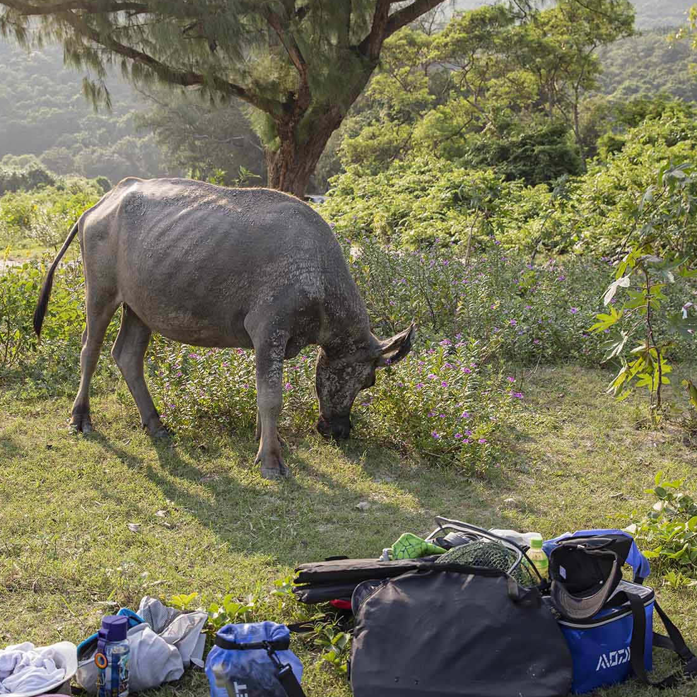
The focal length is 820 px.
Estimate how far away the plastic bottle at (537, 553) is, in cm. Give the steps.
Opposite edges: (532, 533), (542, 578)
True size: about 25.6 cm
Apparent size = sqrt((542 - 532)^2 + (578 - 533)^2) = 46 px
Distance = focal length * true size / apparent size = 820 * 25.6 / 46 = 456.3 cm
